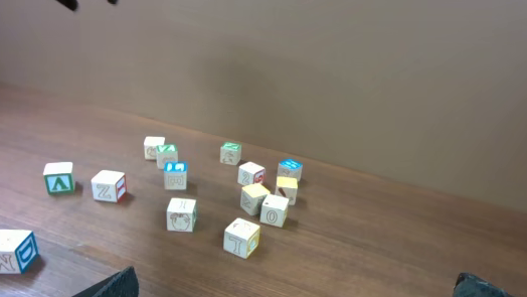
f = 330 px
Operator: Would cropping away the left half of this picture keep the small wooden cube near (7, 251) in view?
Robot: no
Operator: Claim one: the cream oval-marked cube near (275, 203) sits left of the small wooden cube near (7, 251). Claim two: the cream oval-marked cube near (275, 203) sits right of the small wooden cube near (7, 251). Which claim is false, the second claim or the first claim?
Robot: the first claim
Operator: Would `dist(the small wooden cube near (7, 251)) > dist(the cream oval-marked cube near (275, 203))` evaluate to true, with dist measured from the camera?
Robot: no
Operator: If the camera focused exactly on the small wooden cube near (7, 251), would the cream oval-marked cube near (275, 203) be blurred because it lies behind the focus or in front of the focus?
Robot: behind the focus
